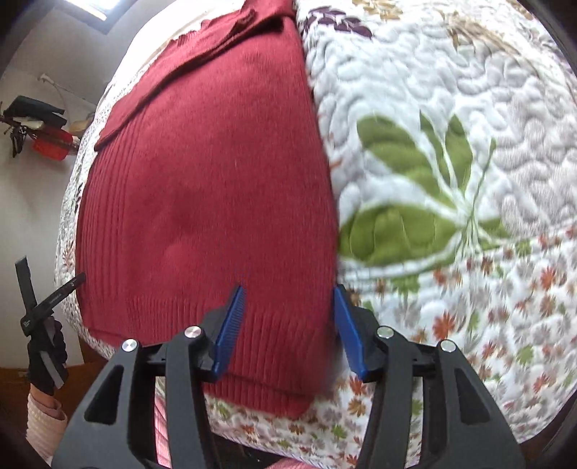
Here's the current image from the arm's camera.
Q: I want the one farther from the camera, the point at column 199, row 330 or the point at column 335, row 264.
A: point at column 335, row 264
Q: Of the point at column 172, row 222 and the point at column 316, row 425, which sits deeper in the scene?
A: point at column 172, row 222
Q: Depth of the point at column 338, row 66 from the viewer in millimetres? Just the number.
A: 127
